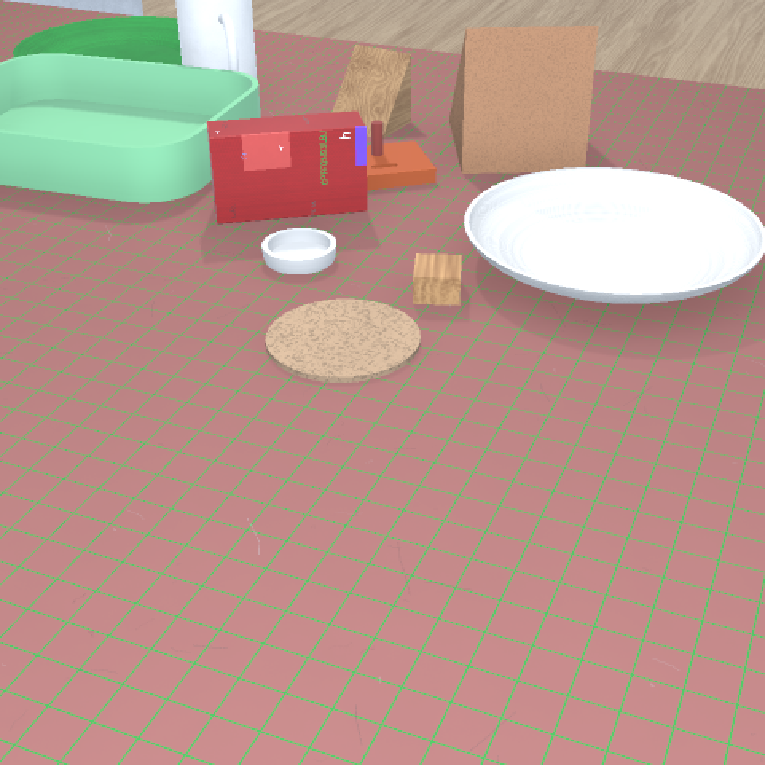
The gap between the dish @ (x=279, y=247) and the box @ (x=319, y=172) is 4.7 cm.
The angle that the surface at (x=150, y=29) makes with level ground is 22 deg.
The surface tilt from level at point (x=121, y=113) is 1 deg.
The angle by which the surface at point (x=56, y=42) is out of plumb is 67 deg.
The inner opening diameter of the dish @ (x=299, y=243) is 4.8 cm.
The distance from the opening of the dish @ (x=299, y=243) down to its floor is 0.9 cm.
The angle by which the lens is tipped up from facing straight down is 57 deg.
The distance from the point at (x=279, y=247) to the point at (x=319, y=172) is 8.0 cm.
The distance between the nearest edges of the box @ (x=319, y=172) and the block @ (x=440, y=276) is 12.8 cm.
